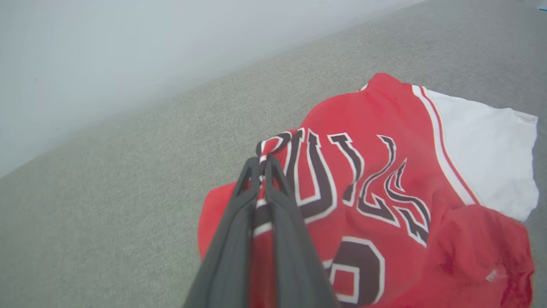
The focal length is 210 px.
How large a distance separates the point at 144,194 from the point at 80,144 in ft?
0.578

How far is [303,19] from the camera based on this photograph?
477mm

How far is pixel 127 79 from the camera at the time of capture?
41.7 centimetres

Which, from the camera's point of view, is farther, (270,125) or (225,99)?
(225,99)

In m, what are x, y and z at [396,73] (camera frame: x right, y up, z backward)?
(0.175, 0.105, -0.289)

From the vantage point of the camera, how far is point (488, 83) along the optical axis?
10.39 inches

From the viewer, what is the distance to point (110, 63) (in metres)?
0.382

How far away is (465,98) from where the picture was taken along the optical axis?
25.4 centimetres

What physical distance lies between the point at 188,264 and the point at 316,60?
325 millimetres

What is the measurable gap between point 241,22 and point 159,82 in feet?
0.711

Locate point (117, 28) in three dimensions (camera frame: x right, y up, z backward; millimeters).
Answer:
(-264, 205, -347)

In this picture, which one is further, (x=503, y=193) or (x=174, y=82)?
(x=174, y=82)

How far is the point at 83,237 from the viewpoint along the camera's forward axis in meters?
0.223

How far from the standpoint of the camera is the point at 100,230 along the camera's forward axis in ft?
0.734

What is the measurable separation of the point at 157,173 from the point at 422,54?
0.409 m

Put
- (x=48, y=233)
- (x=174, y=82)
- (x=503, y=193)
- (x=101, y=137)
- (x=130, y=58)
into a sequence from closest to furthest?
1. (x=503, y=193)
2. (x=48, y=233)
3. (x=101, y=137)
4. (x=130, y=58)
5. (x=174, y=82)

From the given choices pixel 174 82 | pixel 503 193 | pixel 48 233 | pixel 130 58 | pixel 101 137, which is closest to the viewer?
pixel 503 193

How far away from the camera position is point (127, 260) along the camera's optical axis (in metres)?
0.204

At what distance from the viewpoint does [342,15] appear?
0.511 meters

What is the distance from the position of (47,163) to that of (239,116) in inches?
11.89

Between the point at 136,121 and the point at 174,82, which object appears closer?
the point at 136,121

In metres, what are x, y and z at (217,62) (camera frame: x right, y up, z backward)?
(-0.122, 0.192, -0.469)

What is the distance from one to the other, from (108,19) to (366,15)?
57.5 cm
